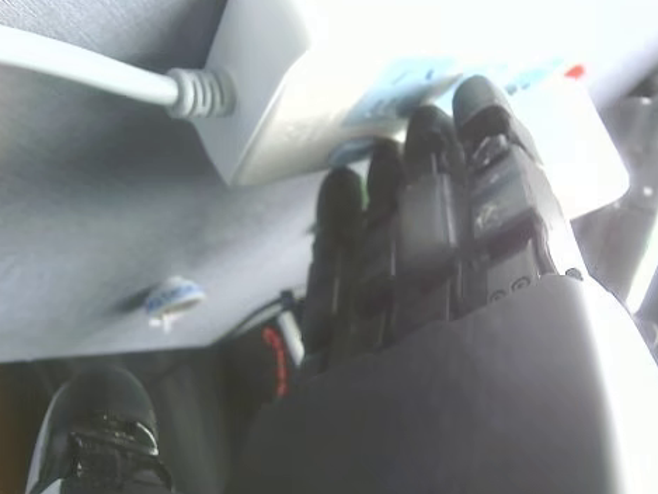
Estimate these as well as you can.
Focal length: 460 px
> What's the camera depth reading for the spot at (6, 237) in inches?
7.0 inches.
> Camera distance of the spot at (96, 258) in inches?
9.3 inches.
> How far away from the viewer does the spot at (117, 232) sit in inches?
8.7 inches.
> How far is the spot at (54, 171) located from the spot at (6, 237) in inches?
1.7 inches.
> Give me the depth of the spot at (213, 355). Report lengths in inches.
30.0 inches.
